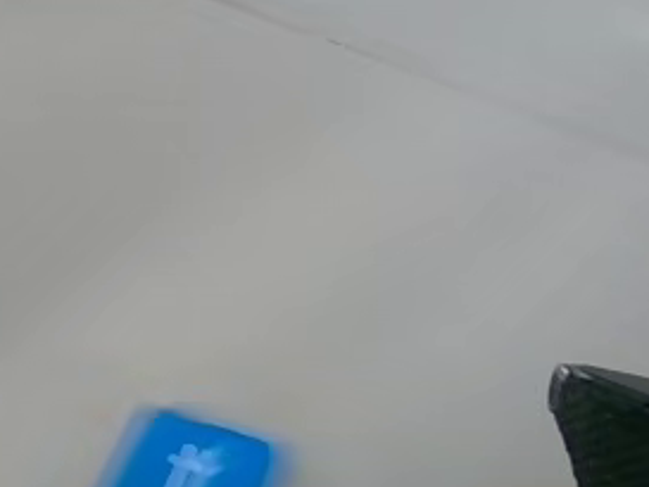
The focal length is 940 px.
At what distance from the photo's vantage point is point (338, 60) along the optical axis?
317mm

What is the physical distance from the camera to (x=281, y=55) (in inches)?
12.43

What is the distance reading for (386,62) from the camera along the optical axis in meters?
0.32

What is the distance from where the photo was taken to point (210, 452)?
193 millimetres

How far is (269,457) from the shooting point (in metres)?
0.20

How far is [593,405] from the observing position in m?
0.10

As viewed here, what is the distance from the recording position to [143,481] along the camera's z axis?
18.6 centimetres

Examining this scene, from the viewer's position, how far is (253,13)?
0.34m
